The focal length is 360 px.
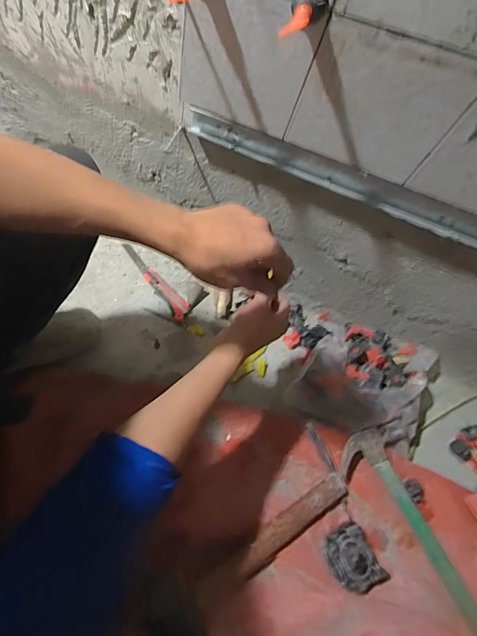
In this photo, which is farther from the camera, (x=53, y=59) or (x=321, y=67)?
(x=53, y=59)

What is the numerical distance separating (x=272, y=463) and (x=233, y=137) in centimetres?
49.3

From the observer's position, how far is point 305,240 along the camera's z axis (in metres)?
0.596

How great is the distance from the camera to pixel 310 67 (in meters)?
0.336

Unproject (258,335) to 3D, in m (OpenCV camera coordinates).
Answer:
(0.017, 0.010, 0.499)

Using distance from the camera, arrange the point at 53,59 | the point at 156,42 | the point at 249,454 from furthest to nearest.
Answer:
1. the point at 249,454
2. the point at 53,59
3. the point at 156,42

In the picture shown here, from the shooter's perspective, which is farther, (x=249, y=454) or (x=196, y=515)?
(x=249, y=454)

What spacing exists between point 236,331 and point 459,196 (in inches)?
11.54

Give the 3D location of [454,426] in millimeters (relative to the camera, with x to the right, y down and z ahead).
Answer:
(355, 160, 750)

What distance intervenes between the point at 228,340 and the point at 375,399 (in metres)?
0.311

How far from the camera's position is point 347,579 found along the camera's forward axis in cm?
59.4

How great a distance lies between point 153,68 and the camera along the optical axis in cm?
41.0

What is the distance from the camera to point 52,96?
1.646ft

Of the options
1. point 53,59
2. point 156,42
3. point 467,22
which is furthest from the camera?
point 53,59

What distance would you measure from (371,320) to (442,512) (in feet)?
0.958

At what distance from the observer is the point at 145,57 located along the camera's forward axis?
399 millimetres

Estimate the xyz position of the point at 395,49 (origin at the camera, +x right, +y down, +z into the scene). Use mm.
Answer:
(138, -246, 306)

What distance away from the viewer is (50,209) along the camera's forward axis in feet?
0.862

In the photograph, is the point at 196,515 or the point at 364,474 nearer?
the point at 196,515

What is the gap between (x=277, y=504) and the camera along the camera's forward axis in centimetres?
63.2

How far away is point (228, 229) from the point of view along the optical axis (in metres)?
0.301

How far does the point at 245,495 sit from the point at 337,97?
54.3cm

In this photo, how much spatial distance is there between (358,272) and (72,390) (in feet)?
1.691
